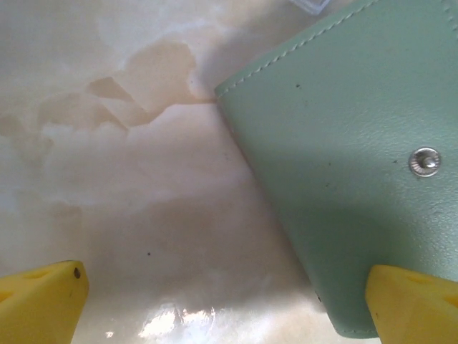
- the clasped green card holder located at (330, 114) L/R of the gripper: right
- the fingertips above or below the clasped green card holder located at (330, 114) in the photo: below
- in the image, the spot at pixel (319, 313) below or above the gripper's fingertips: below
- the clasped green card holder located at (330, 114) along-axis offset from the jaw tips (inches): 0.6
